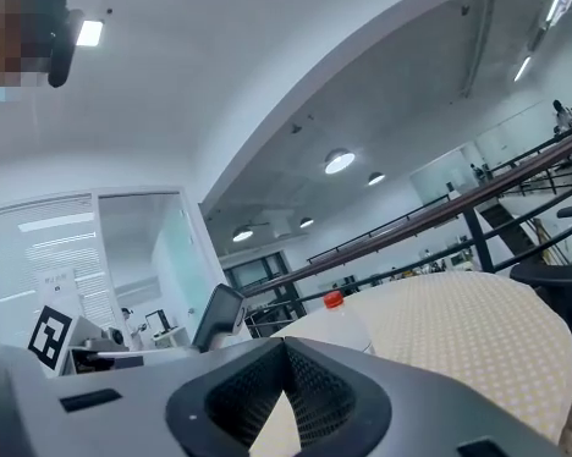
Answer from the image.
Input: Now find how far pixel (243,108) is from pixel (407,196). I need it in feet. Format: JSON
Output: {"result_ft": 18.0}
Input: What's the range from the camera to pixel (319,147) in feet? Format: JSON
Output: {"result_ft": 12.4}
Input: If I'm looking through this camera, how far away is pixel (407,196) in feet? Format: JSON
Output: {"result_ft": 16.9}
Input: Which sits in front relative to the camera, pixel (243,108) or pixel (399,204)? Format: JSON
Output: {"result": "pixel (243,108)"}
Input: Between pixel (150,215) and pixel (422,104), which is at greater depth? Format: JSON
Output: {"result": "pixel (422,104)"}
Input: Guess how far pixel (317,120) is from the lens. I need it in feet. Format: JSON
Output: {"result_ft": 10.2}
